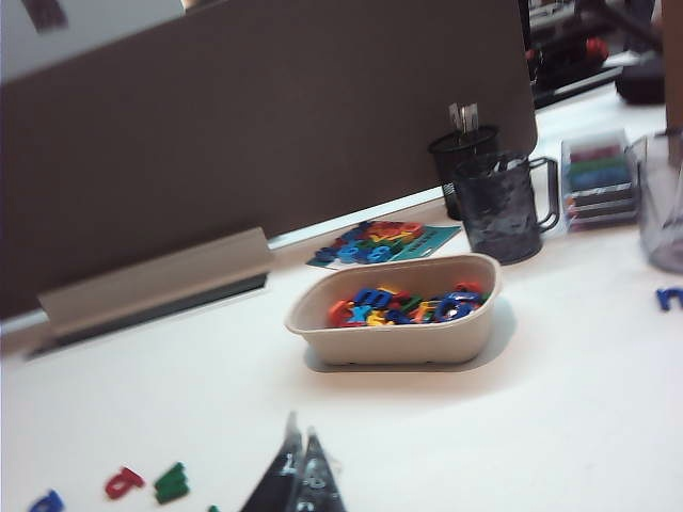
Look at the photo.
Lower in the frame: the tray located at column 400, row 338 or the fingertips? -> The fingertips.
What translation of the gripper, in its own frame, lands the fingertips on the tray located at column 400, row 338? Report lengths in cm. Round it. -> Right: 4 centimeters, then down: 17 centimeters, then forward: 22 centimeters.
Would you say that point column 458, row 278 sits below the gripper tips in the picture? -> No.
